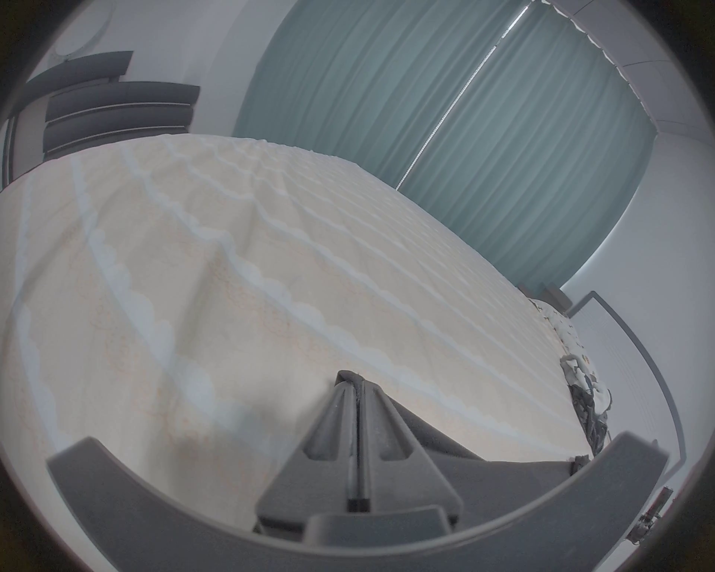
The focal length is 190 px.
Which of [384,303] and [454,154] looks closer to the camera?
[384,303]

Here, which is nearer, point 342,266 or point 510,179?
point 342,266

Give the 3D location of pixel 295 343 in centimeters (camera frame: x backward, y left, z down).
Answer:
(-10.9, 3.6, 3.4)

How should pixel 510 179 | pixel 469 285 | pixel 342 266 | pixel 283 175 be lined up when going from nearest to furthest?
pixel 342 266 → pixel 283 175 → pixel 469 285 → pixel 510 179

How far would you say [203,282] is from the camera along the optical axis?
99mm

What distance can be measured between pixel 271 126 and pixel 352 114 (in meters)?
0.727

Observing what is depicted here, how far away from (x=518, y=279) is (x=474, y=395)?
5.832 feet

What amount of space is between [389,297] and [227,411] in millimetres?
164

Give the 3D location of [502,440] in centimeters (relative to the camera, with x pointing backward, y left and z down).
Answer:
(-12.7, -14.1, 15.0)

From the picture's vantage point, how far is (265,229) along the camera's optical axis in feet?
0.556

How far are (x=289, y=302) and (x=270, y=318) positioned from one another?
0.020 metres

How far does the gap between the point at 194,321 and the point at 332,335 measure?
8.4cm

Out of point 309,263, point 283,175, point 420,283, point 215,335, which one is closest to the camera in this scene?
point 215,335

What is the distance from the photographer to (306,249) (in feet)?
0.592

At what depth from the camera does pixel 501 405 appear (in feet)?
0.534

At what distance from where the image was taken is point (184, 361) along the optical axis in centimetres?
6.8

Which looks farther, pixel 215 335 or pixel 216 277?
pixel 216 277

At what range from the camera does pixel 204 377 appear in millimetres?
69

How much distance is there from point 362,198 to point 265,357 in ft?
1.450

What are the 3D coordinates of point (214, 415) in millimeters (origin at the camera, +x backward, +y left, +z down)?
(-61, 61, 55)

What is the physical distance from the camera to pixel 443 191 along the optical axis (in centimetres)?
124.2

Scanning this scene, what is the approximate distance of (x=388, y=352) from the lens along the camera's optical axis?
14.2 cm

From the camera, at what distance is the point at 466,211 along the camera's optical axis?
4.129 ft
